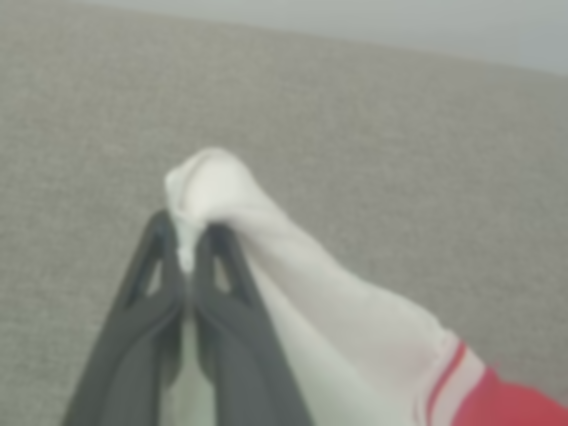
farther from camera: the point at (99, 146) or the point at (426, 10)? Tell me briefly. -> The point at (426, 10) sits farther back.
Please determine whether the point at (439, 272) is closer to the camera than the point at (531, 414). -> No.
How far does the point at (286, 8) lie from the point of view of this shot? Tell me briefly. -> It's 60.6 centimeters away.
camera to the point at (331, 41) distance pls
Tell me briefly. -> It's 43.9 centimeters away.
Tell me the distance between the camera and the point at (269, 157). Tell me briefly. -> It's about 30.1 centimeters away.
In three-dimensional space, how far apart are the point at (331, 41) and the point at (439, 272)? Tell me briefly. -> About 24.2 centimeters.
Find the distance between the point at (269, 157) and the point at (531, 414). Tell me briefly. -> That's roughly 17.0 centimeters.
